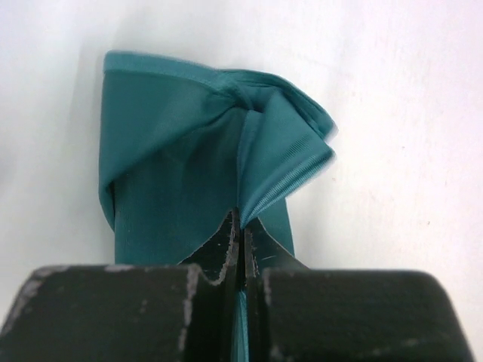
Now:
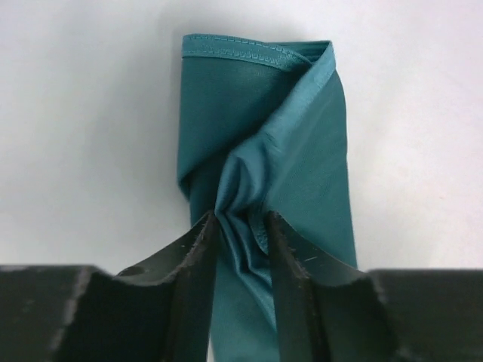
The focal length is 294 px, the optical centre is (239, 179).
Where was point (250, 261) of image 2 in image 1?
moved
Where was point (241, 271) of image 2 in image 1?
moved
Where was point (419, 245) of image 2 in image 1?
[339, 234]
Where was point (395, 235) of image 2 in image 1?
[306, 229]
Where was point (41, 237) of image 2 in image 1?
out of view
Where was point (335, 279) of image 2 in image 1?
on the gripper
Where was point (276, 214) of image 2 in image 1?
on the gripper
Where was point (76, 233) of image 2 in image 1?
out of view
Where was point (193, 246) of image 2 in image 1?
on the gripper
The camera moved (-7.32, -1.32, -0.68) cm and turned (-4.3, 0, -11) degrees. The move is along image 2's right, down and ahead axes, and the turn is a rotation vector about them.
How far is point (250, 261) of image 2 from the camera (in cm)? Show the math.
Same point in image 1: it moved, so can't triangulate
Estimated depth ≈ 14.5 cm
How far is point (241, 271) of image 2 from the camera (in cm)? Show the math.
Same point in image 1: it moved, so can't triangulate
Estimated depth ≈ 14.7 cm
